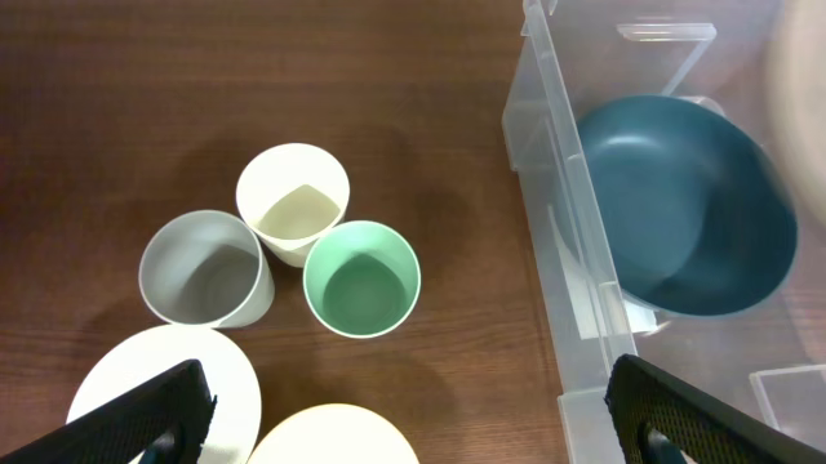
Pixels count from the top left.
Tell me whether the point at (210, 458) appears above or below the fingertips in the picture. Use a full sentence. In the picture, the point at (210, 458) is below the fingertips.
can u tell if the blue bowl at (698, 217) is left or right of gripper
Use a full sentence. In this image, the blue bowl sits on the gripper's right.
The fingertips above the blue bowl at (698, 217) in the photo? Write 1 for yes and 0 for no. 0.
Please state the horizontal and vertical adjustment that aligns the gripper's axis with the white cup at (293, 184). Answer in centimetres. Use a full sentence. The alignment correction needed for the white cup at (293, 184) in the gripper's own frame is 9.6 centimetres left and 4.1 centimetres down.
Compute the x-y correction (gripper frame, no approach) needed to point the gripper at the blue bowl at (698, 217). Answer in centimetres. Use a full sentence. Aligning the claw with the blue bowl at (698, 217) in gripper coordinates takes 26.6 centimetres right and 8.5 centimetres down.
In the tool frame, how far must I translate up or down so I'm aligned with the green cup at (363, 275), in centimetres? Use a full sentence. For the arm to point straight at the green cup at (363, 275), its up/down shift in the gripper's frame is 11.4 centimetres down.
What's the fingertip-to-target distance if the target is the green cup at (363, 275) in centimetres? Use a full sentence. The green cup at (363, 275) sits 26.0 centimetres from the gripper's fingertips.
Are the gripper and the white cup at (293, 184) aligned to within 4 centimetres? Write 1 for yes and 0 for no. 0
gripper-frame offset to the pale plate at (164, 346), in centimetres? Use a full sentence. Using the gripper's own axes, the move from the fingertips to the pale plate at (164, 346) is 17.3 centimetres left, 12.6 centimetres down and 15.4 centimetres forward.
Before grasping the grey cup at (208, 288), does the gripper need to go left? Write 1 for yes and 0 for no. 1
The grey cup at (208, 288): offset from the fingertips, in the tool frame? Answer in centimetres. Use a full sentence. The hand-frame displacement from the fingertips to the grey cup at (208, 288) is 16.4 centimetres left, 11.5 centimetres down and 21.0 centimetres forward.
